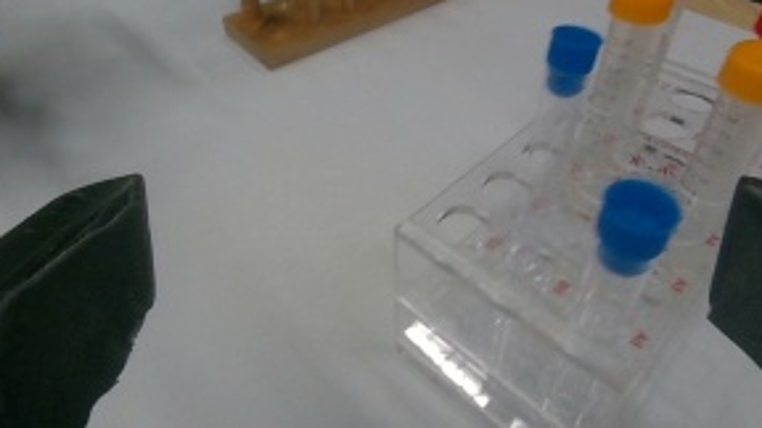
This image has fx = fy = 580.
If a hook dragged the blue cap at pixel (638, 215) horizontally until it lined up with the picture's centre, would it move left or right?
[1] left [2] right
1
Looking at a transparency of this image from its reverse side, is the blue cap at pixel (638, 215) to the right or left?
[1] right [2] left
2
